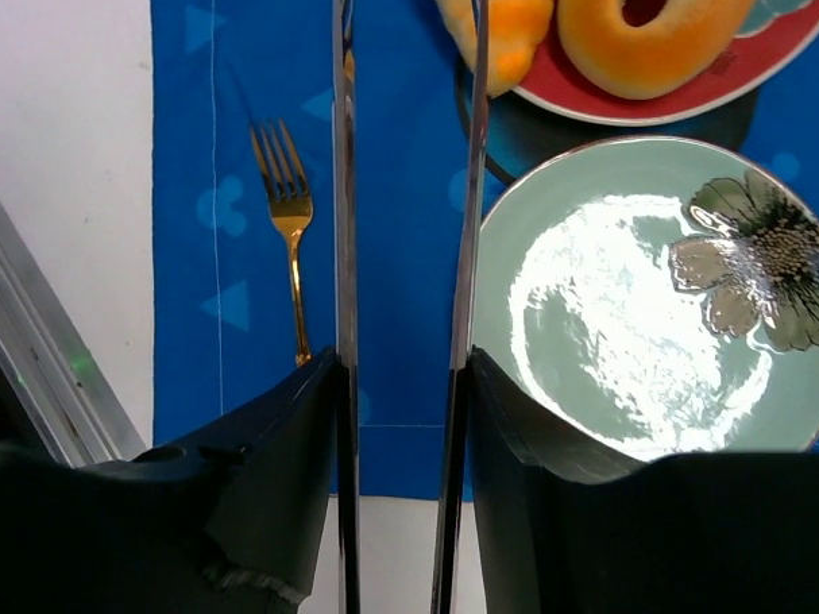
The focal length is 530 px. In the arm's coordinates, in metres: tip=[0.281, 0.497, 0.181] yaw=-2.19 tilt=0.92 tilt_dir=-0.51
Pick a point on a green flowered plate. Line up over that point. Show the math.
Green flowered plate: at (642, 304)
Going straight down, the gripper lands at: (452, 335)
Offset right in the picture ~ 0.103 m
Offset up in the picture ~ 0.018 m
Picture right, in the arm's axes = (cos(yaw), sin(yaw)) = (cos(-2.19), sin(-2.19)) = (-0.580, -0.814)
Picture up, in the arm's axes = (-sin(yaw), cos(yaw)) = (0.814, -0.580)
Move = offset right * picture right + offset up * picture up = 0.103 * (-0.580, -0.814) + 0.018 * (0.814, -0.580) = (-0.045, -0.094) m
Target = tip + move = (0.281, 0.497) + (-0.045, -0.094) = (0.236, 0.403) m
Distance to move = sqrt((-0.045)**2 + (-0.094)**2) = 0.104 m
Already lined up (within 0.02 m)? 0.104 >= 0.02, so no
